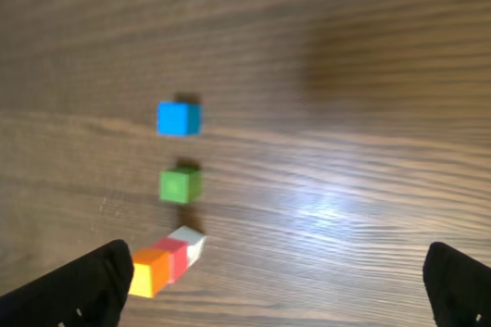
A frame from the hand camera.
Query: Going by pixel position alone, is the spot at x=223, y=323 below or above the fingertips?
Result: below
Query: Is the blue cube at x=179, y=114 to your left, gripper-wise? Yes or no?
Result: yes
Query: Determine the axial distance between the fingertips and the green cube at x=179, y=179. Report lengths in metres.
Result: approx. 0.160 metres
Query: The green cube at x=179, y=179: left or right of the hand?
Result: left
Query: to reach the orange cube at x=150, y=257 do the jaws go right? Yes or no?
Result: no
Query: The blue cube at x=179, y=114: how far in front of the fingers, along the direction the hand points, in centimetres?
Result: approx. 18.2 centimetres
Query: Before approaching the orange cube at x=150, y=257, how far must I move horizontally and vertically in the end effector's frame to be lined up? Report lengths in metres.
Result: left: 0.104 metres; down: 0.107 metres
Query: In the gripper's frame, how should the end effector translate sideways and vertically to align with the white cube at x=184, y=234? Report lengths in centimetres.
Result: left: 9.2 centimetres; down: 12.5 centimetres
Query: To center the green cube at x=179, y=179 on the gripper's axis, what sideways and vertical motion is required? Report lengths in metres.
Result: left: 0.092 metres; down: 0.069 metres
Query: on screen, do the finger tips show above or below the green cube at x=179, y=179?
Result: below
